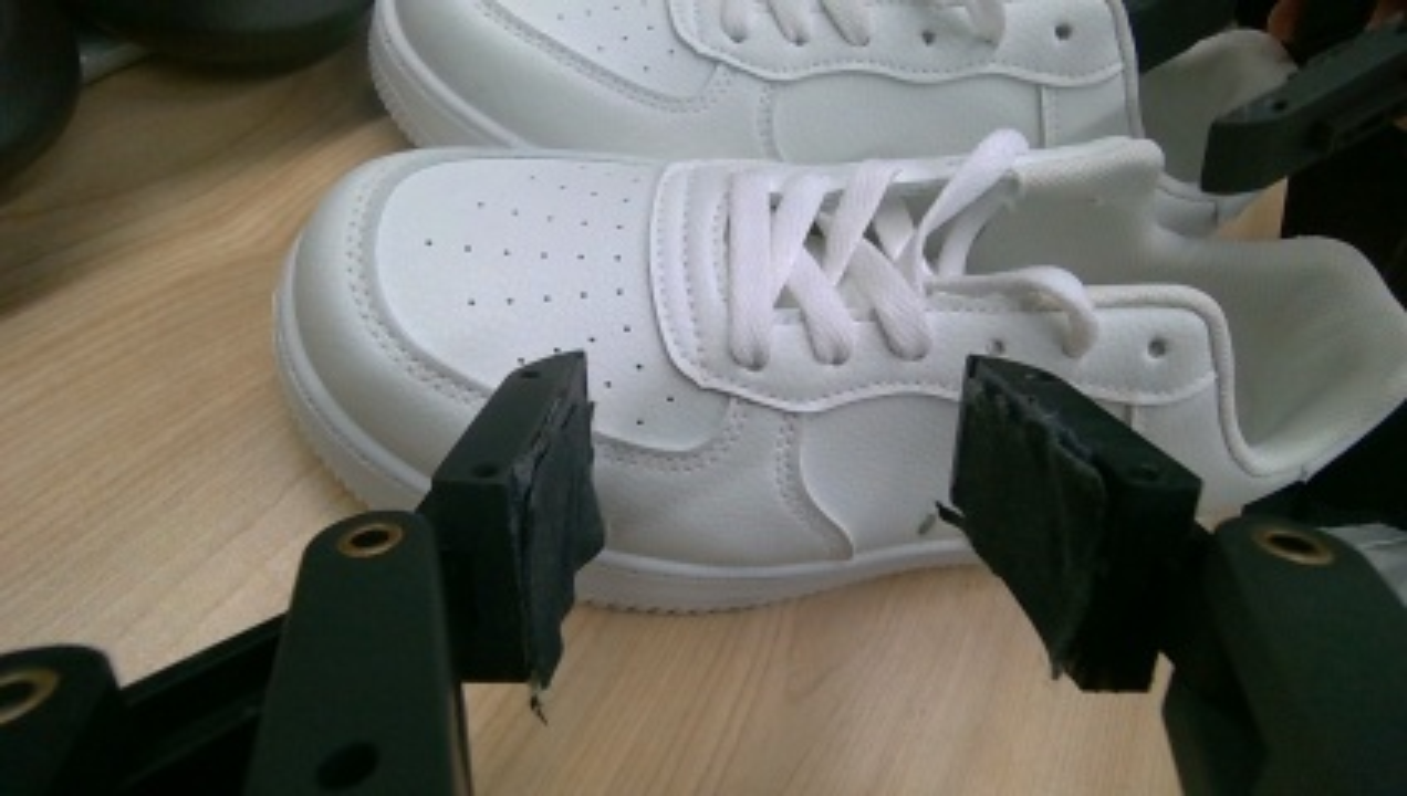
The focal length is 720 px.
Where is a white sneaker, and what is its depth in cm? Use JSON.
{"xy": [778, 296], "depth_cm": 14.7}
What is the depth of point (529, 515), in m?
0.078
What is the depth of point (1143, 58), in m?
0.197
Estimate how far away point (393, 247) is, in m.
0.140
